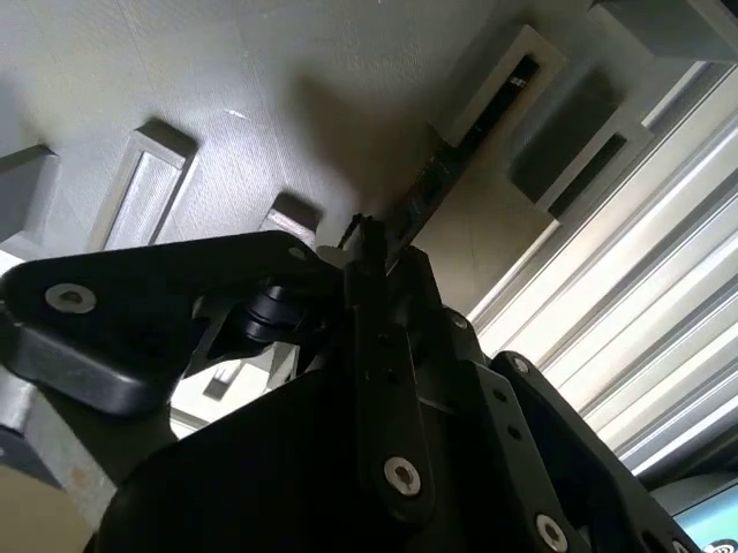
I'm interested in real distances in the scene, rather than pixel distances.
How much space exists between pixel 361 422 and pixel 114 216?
0.418 ft

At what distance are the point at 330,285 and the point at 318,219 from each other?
57mm

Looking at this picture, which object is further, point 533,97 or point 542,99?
point 542,99

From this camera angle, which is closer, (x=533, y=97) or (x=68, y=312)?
(x=68, y=312)

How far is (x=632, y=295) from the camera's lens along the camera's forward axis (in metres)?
0.192

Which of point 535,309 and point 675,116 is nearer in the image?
point 675,116

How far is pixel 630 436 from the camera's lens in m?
0.235

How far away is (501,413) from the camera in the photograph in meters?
0.081

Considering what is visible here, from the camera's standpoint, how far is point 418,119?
14.7cm

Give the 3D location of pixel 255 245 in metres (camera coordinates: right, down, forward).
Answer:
(-0.026, -0.007, 0.106)

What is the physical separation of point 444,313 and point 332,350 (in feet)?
0.104

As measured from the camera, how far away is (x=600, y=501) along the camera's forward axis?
0.081 meters

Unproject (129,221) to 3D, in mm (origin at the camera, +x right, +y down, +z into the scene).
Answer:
(-81, -18, 155)

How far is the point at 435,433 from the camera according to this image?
0.262ft

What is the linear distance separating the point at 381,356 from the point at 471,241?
9.7 centimetres

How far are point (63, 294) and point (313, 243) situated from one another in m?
0.101

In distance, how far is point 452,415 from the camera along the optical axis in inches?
3.36

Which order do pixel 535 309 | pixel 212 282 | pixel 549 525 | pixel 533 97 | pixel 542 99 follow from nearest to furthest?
pixel 549 525 → pixel 212 282 → pixel 533 97 → pixel 542 99 → pixel 535 309

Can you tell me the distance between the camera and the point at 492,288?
180 mm

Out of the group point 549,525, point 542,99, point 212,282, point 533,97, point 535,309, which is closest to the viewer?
point 549,525

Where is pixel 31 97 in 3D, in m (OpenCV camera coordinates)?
(-0.105, -0.056, 0.141)

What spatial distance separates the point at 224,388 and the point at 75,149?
0.386 feet

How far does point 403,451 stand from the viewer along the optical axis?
0.215 feet
